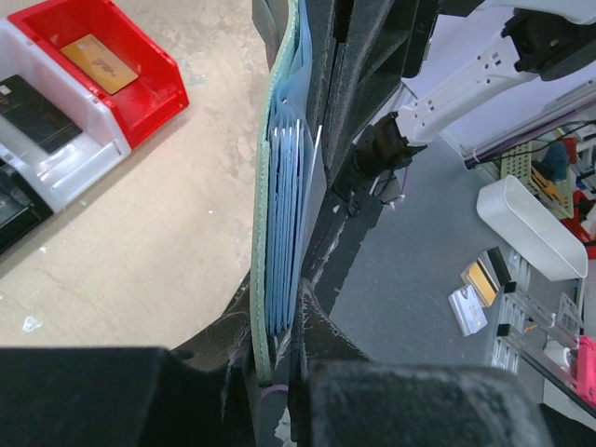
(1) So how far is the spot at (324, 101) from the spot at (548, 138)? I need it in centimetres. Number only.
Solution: 111.8
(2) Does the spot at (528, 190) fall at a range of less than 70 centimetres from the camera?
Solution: no
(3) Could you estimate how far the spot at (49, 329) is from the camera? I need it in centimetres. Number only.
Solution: 40.3
